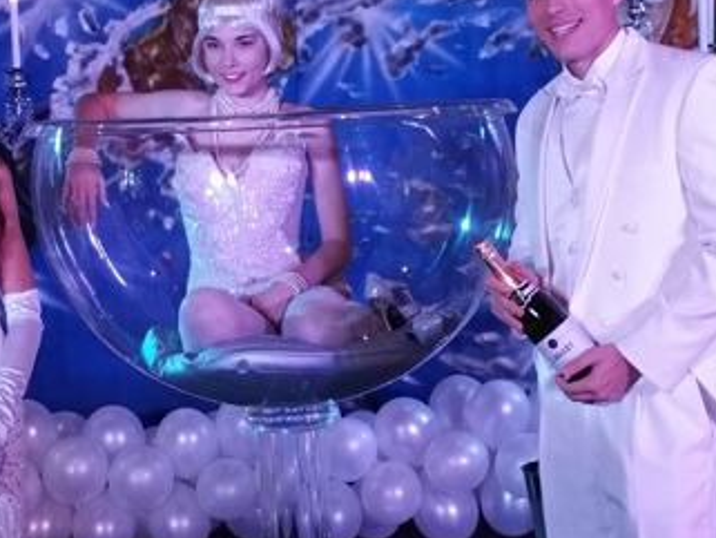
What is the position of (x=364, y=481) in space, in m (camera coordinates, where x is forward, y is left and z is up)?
(5.68, -0.02, -0.77)

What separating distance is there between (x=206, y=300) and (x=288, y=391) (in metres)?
0.31

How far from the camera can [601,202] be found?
283cm

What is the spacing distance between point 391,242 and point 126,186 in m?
0.43

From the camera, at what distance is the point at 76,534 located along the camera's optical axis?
5695mm

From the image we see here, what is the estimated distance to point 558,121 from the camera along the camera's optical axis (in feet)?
9.74

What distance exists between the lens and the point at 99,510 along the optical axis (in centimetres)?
567

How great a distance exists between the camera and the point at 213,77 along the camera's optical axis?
10.2 ft

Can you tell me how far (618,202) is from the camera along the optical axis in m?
2.82

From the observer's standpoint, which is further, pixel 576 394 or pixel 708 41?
pixel 708 41

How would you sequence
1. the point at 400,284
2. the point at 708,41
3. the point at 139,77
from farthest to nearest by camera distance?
1. the point at 139,77
2. the point at 708,41
3. the point at 400,284

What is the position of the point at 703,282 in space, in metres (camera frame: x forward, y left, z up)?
(2.76, -0.60, -0.02)

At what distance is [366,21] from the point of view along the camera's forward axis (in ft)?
21.3

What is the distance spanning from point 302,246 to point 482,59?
423 cm

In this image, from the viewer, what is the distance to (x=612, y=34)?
2910 millimetres

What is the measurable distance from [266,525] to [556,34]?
1113mm

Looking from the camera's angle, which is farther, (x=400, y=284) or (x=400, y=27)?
(x=400, y=27)

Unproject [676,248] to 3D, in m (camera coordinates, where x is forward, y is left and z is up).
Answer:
(2.83, -0.57, 0.04)

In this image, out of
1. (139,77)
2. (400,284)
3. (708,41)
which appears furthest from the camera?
(139,77)

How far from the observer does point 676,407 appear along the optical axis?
2.82m

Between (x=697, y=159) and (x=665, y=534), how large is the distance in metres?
0.67

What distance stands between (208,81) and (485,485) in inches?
112

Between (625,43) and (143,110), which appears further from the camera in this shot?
(143,110)
